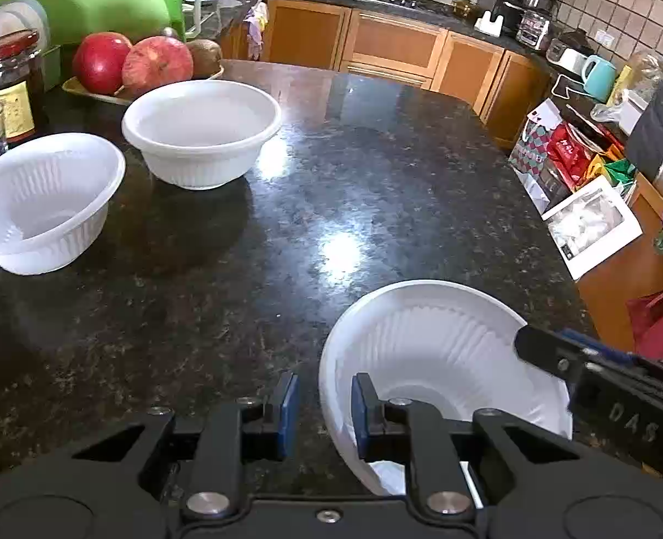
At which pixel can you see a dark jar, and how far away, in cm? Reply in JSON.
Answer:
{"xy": [9, 79], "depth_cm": 25.6}

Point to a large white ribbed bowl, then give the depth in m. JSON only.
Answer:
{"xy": [441, 353], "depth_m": 0.214}

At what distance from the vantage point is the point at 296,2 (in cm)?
209.0

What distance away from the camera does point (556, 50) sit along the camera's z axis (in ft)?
6.286

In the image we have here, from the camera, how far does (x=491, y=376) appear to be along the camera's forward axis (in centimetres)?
20.3

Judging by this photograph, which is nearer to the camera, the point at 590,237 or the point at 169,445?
the point at 169,445

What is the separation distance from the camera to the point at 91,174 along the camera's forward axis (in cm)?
26.9

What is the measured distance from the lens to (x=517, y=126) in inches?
105.66

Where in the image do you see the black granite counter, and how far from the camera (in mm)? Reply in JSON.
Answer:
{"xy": [326, 194], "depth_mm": 362}

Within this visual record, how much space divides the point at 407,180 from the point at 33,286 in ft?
1.149

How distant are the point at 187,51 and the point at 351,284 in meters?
0.333

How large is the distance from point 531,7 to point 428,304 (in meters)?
3.153

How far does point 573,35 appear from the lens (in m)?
1.829

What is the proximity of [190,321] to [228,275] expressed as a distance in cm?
4.6

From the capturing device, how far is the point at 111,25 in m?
0.501

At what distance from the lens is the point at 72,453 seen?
0.065 meters

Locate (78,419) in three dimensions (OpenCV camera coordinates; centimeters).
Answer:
(-14.3, 8.3, 18.7)

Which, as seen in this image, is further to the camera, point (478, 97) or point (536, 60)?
point (478, 97)

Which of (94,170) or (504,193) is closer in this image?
(94,170)

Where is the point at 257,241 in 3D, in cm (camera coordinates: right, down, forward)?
(-5.6, -2.1, 30.6)
